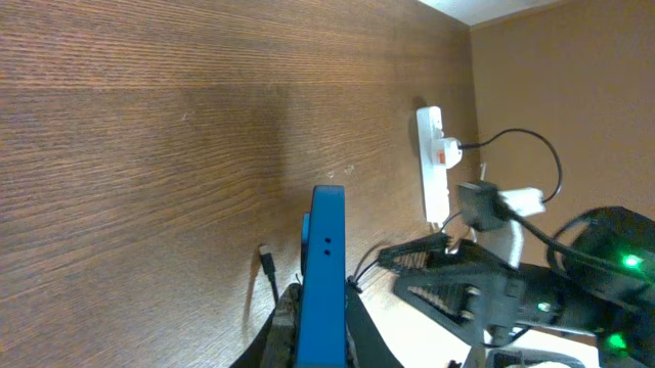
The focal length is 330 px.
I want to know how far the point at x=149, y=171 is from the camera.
22.9 cm.
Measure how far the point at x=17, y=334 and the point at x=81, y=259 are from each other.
4.4 cm.
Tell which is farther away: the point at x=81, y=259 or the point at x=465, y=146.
The point at x=465, y=146.
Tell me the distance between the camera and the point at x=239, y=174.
28.8 cm.
